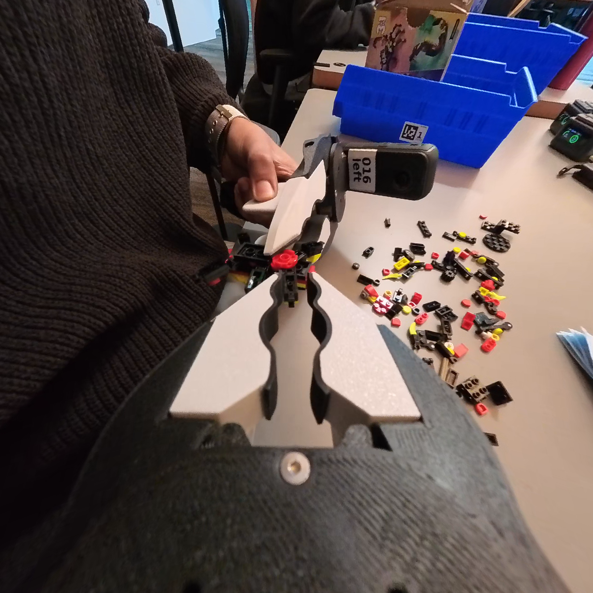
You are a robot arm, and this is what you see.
[INFO] the beige bench at 529,199 depth: 0.393 m
[INFO] lens-to-point at 404,384 distance: 0.072 m
[INFO] the point at 397,91 distance to camera: 0.401 m
[INFO] Euclidean distance the point at 210,94 to the beige bench at 529,199: 0.479 m
